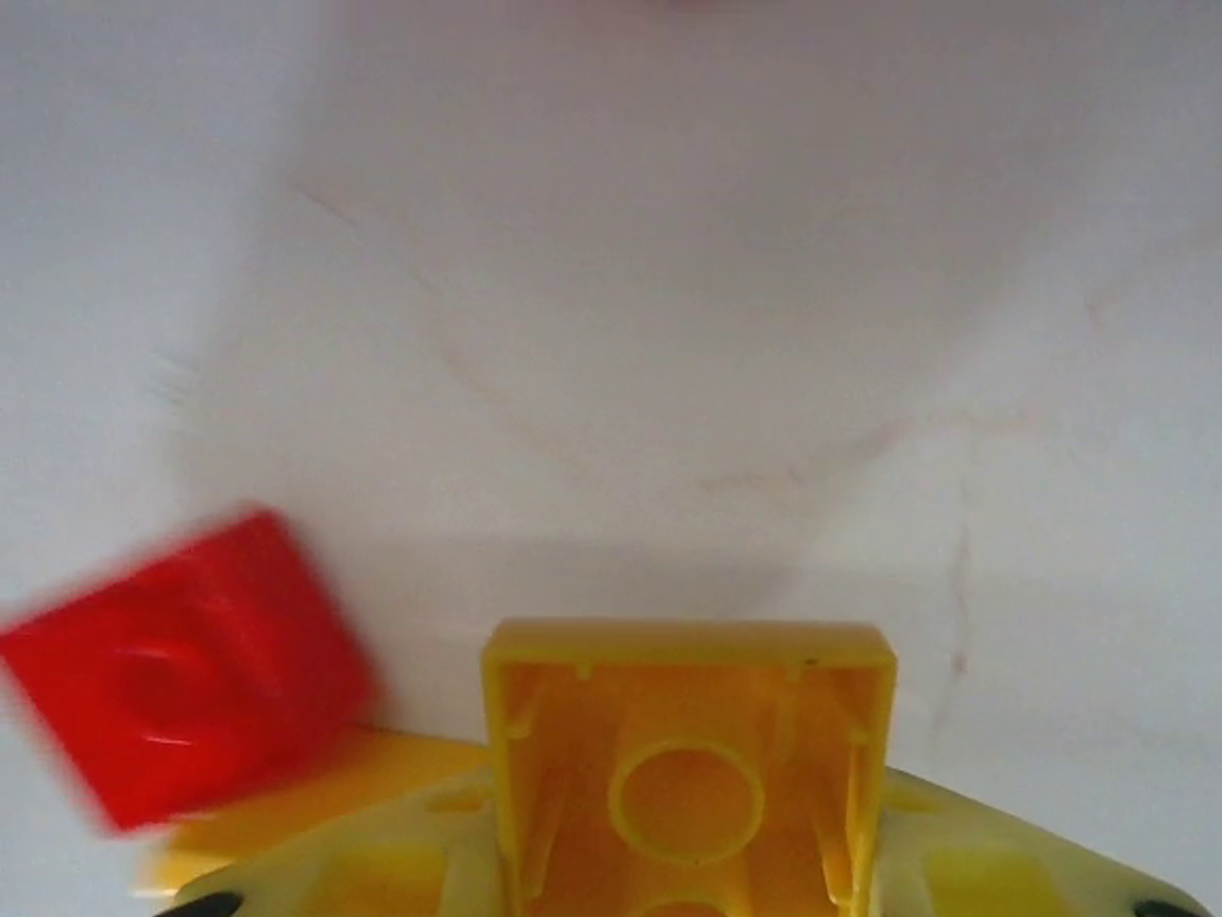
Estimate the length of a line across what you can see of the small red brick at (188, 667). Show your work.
Actual size ≈ 3.3 cm
Edge pixels: (140, 565), (250, 795)
Size in pixels = √((250 − 140)² + (795 − 565)²) = 255 px
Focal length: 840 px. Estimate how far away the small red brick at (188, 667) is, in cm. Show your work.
Depth = focal length × actual size / size in pixels = 840 × 3.3 / 255 = 10.9 cm
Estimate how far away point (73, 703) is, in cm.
10.2
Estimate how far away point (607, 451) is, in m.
0.11
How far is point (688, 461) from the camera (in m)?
0.11
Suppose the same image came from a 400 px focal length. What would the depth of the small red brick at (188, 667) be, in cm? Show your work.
Depth = focal length × actual size / size in pixels = 400 × 3.3 / 255 = 5.2 cm
